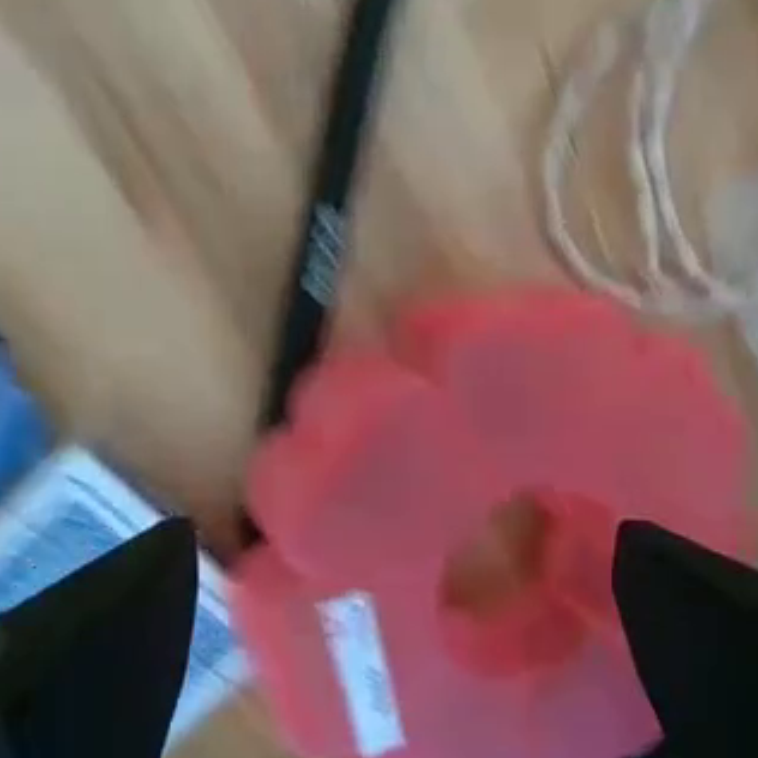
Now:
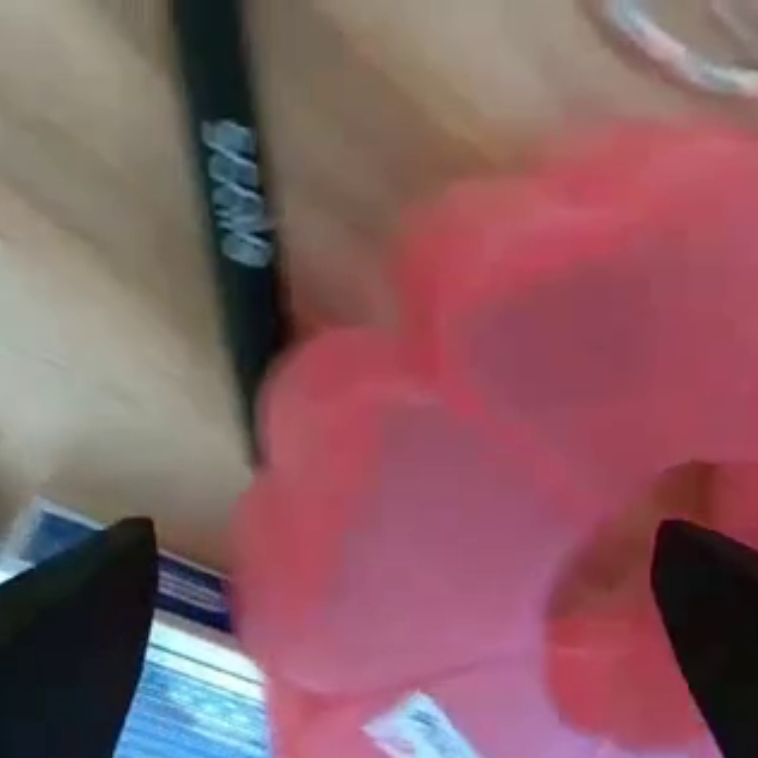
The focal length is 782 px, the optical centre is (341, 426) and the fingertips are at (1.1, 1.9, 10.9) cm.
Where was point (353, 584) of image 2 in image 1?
[349, 494]
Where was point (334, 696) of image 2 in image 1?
[303, 575]
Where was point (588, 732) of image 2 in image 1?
[457, 661]
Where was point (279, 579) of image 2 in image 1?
[299, 483]
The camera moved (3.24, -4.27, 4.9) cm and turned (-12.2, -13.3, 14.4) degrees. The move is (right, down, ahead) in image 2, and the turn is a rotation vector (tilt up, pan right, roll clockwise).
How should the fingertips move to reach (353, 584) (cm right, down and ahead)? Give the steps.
Match in image 1: (349, 494)
Lens distortion: small
With the camera's turn undone = (349, 494) rotated by (12.2, 13.3, -14.4) degrees = (530, 299)
Disparity in y = 299 - 584 = -285 px
Pixels from centre = 299 - 426 = -127 px
Depth = (focal length * move down - pixels from centre * move ahead) / disparity = (782 * (-4.27) - (-127) * 4.9) / (-285) = (-3339.14 - (-622.3)) / (-285) = -2716.84 / (-285) = 9.5 cm
Right of the camera = (x - centre x) * depth / focal length = (353 - 341) * 9.5 / 782 = 0.1 cm
Down from the camera = (y - centre y) * depth / focal length = (584 - 426) * 9.5 / 782 = 1.9 cm
Offset = (right, down, depth) - fingertips = (0.1, 1.9, 9.5) - (1.1, 1.9, 10.9) = (-1.0, 0.0, -1.4) cm
Is that point where the fingertips would close? yes
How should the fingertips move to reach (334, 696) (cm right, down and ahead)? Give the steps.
Match in image 1: (303, 575)
Lens distortion: small
With the camera's turn undone = (303, 575) rotated by (12.2, 13.3, -14.4) degrees = (502, 391)
Disparity in y = 391 - 696 = -305 px
Pixels from centre = 391 - 426 = -35 px
Depth = (focal length * move down - pixels from centre * move ahead) / disparity = (782 * (-4.27) - (-35) * 4.9) / (-305) = (-3339.14 - (-171.5)) / (-305) = -3167.64 / (-305) = 10.4 cm
Right of the camera = (x - centre x) * depth / focal length = (334 - 341) * 10.4 / 782 = -0.1 cm
Down from the camera = (y - centre y) * depth / focal length = (696 - 426) * 10.4 / 782 = 3.6 cm
Offset = (right, down, depth) - fingertips = (-0.1, 3.6, 10.4) - (1.1, 1.9, 10.9) = (-1.2, 1.7, -0.5) cm
Is that point where the fingertips would close? maybe
